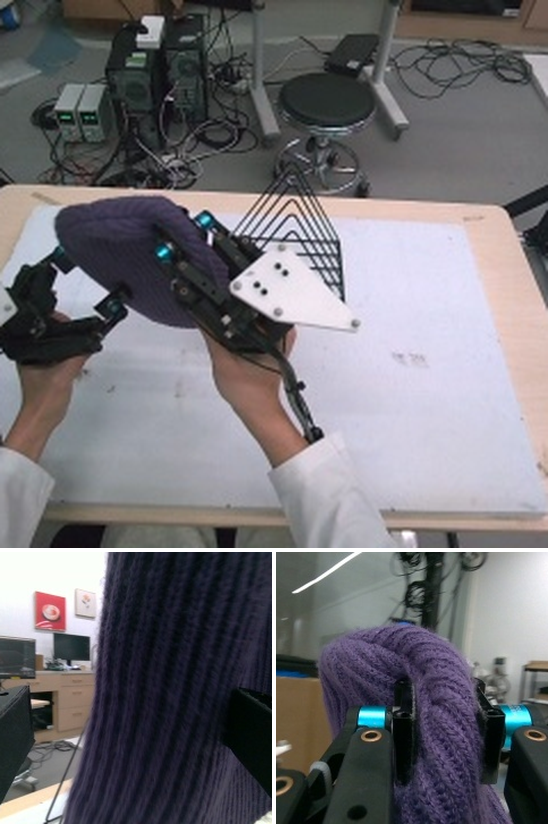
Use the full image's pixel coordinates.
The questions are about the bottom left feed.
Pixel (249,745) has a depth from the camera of 0.08m.
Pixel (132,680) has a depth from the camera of 0.10m.
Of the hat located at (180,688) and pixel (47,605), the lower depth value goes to the hat located at (180,688).
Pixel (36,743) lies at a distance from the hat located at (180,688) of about 2.97m.
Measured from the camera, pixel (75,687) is 3.11m away.
